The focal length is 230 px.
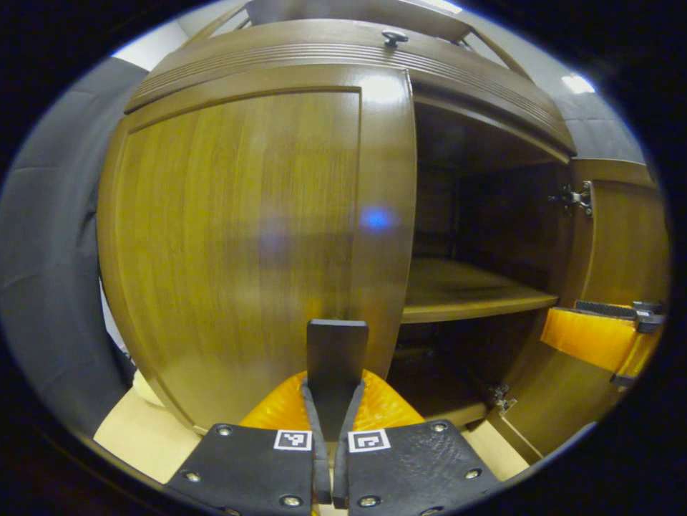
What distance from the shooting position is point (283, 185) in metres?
0.12

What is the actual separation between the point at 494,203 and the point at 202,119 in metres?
0.47

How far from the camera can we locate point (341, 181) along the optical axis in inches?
4.97

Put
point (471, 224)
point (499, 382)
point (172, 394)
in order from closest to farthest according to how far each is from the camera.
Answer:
point (172, 394) < point (499, 382) < point (471, 224)

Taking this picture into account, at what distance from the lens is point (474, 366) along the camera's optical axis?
1.265 feet

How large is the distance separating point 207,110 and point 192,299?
0.493ft

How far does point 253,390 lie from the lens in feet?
0.52

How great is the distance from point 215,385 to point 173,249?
14.1 centimetres

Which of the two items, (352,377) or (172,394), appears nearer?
(352,377)

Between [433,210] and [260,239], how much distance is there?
476 millimetres

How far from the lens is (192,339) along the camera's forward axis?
0.457ft

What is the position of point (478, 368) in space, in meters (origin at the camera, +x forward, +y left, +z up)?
(0.371, -0.292, -0.263)

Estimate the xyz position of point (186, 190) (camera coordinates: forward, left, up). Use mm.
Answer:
(115, 99, 50)

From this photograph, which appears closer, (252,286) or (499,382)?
(252,286)

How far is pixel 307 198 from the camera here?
0.415 ft

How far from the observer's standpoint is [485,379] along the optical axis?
1.107ft

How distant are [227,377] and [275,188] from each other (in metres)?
0.17

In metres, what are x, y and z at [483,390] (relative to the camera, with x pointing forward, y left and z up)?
(0.327, -0.295, -0.305)

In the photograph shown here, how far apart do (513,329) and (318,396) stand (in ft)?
1.24

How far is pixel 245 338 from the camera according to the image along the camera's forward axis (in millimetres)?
143

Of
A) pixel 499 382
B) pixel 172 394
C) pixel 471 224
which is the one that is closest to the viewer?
pixel 172 394

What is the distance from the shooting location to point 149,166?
10.4 cm
